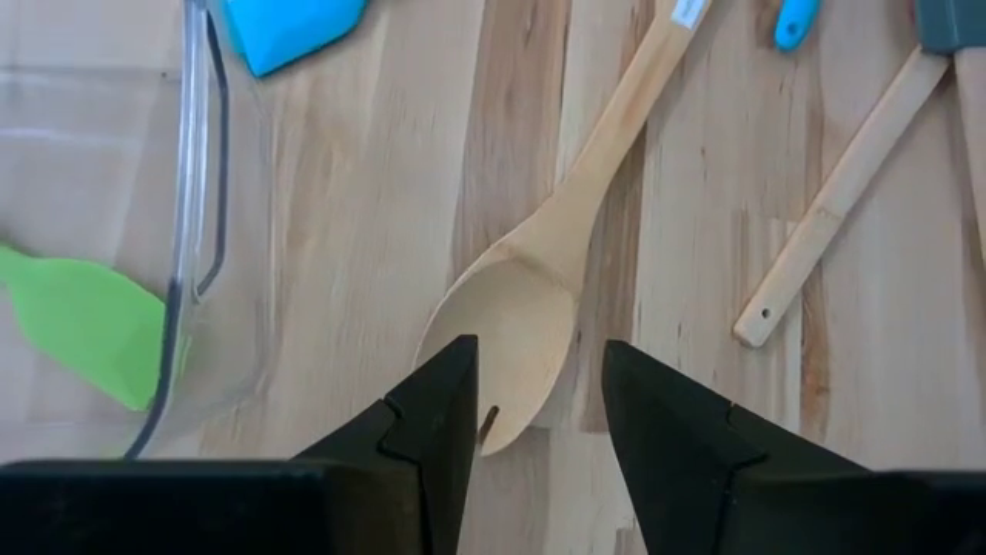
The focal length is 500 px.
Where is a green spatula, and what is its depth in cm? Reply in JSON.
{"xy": [90, 316], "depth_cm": 19.6}
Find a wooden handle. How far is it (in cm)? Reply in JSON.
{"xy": [922, 70], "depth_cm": 27.2}
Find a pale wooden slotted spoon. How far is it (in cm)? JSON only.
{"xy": [512, 299], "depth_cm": 22.0}
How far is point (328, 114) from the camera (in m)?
0.229
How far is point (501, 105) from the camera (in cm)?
24.1
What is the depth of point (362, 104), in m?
0.232
